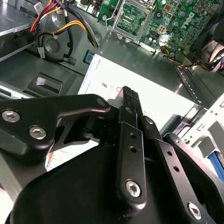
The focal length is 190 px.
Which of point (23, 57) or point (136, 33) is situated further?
point (23, 57)

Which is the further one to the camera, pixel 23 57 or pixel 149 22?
pixel 23 57

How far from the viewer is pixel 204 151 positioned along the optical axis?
0.421 m

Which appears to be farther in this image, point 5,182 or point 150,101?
point 150,101

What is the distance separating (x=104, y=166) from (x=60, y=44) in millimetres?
313

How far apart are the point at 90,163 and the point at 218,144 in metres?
0.374

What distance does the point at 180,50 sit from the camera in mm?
314

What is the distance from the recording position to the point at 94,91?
217 millimetres

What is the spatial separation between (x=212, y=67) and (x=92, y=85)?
5.22 inches

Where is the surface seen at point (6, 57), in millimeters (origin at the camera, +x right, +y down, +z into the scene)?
(-144, -75, 256)

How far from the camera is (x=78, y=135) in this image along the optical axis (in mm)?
111

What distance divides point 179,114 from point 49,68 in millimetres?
237

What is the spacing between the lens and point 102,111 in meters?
0.109

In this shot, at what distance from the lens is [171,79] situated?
0.251 metres

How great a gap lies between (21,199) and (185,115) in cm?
20.6

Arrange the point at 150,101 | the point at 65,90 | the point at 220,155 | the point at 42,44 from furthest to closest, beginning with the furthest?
1. the point at 220,155
2. the point at 42,44
3. the point at 65,90
4. the point at 150,101

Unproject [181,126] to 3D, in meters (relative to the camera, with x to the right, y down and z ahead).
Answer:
(0.084, 0.017, 0.220)

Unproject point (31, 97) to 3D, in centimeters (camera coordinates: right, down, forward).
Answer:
(-9.5, -1.7, 22.2)

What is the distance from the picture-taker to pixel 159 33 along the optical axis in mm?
303

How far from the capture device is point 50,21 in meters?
0.316

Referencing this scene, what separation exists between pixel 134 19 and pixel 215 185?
276 mm

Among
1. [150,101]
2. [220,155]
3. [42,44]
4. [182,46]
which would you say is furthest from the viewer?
[220,155]

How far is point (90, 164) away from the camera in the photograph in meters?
0.076
